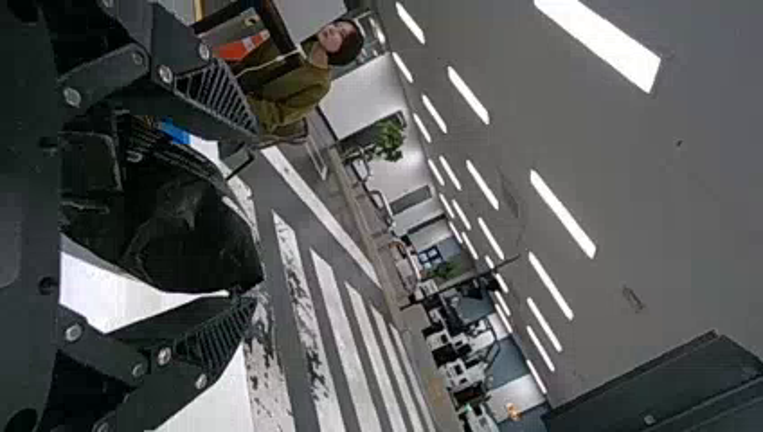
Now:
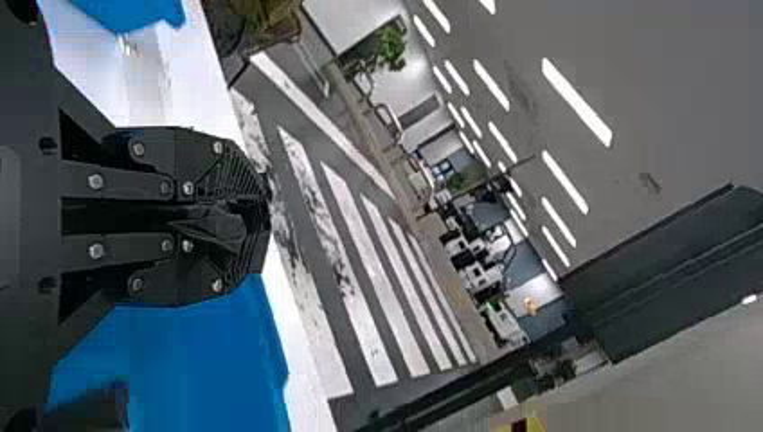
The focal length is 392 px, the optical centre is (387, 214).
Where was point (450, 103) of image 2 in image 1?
[442, 194]
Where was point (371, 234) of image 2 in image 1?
[353, 328]
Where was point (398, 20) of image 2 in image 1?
[399, 115]
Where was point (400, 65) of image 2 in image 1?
[396, 156]
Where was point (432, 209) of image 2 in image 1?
[417, 300]
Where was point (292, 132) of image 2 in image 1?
[285, 218]
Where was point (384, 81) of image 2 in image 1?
[380, 169]
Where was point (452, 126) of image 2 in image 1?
[442, 216]
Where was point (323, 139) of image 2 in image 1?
[314, 224]
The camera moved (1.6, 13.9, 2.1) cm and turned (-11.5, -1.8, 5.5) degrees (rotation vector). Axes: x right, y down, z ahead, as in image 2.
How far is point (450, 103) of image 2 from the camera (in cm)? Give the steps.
In image 1: (442, 194)
Lens distortion: small
With the camera's turn undone = (442, 194) rotated by (11.5, 1.8, -5.5) degrees = (451, 107)
Parallax in y = 107 - 103 = 4 px, too small to triangulate
Estimated depth ~ 763.3 cm
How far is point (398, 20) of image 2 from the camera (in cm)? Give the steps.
In image 1: (399, 115)
Lens distortion: small
With the camera's turn undone = (399, 115) rotated by (11.5, 1.8, -5.5) degrees = (398, 24)
Parallax in y = 24 - 20 = 4 px, too small to triangulate
Estimated depth ~ 722.7 cm
